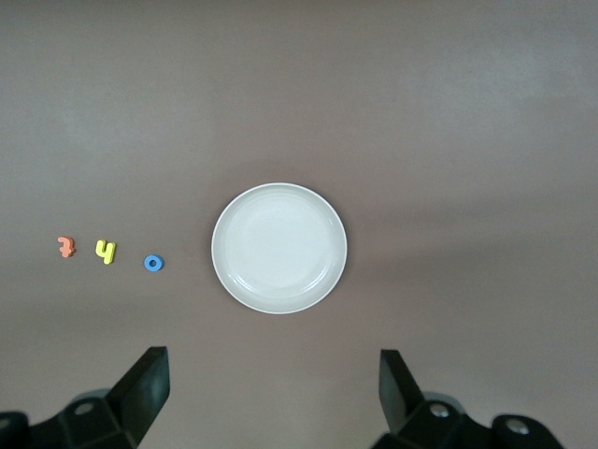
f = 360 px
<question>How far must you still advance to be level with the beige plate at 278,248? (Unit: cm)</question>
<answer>Around 38.9 centimeters.</answer>
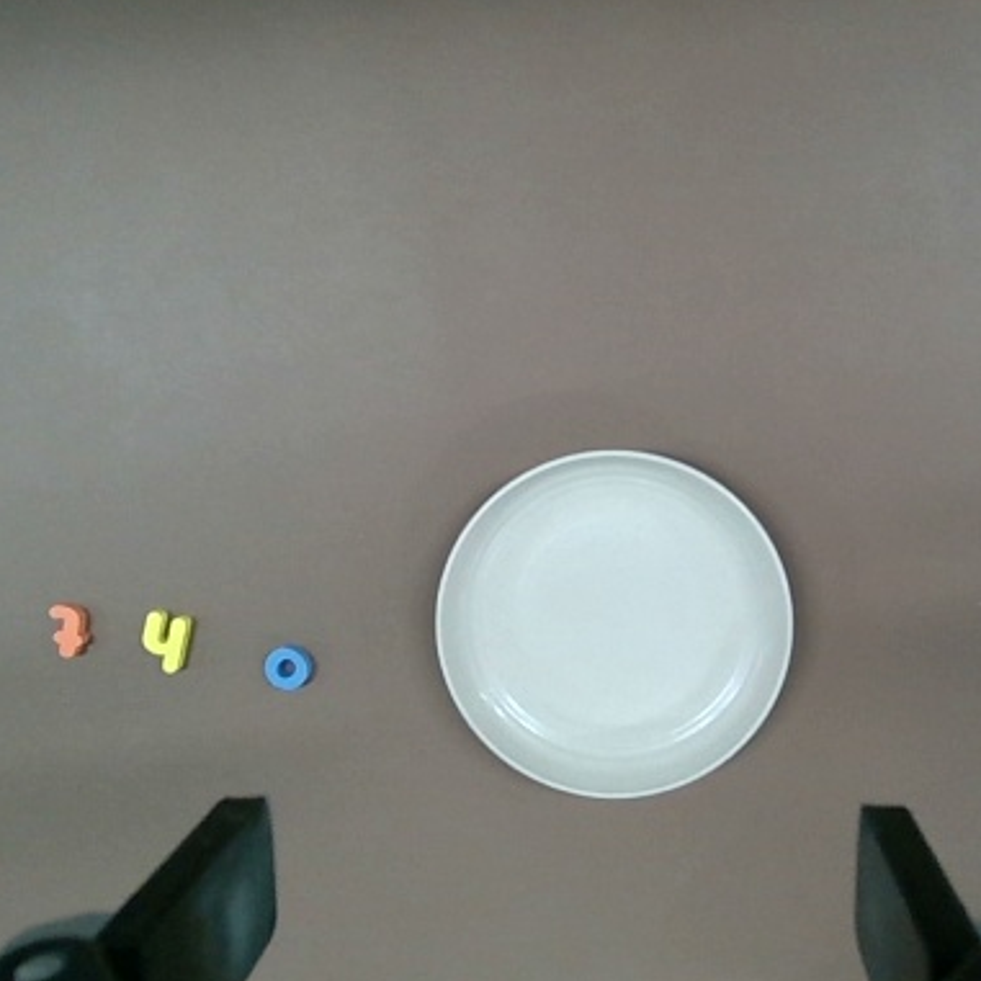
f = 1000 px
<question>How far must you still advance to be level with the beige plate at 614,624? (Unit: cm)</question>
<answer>Around 40.5 centimeters.</answer>
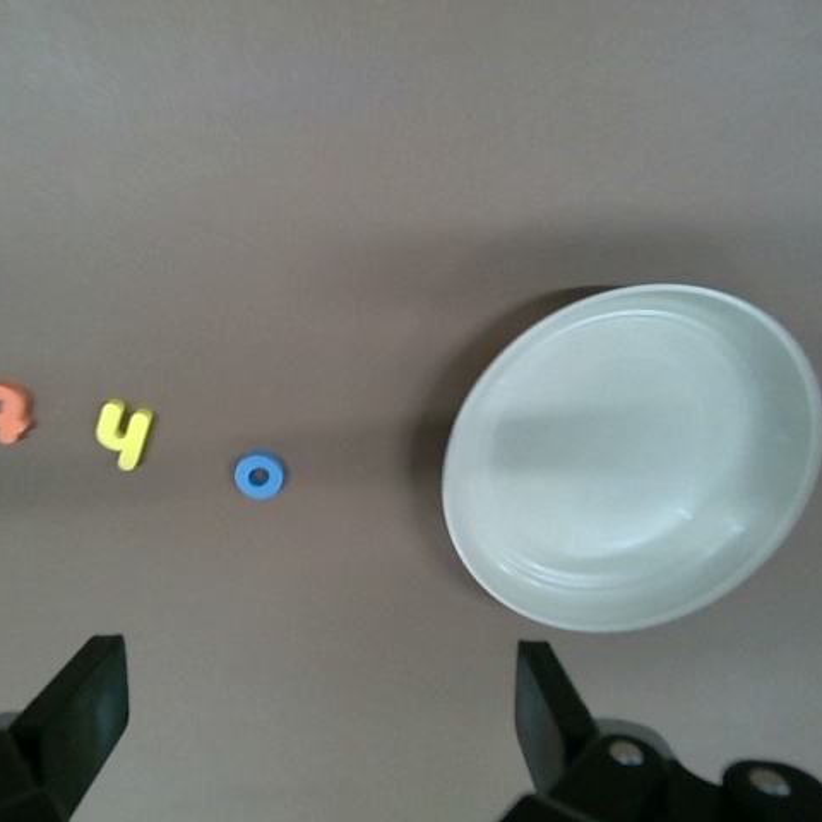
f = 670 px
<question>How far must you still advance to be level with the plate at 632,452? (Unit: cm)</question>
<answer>Around 19.8 centimeters.</answer>
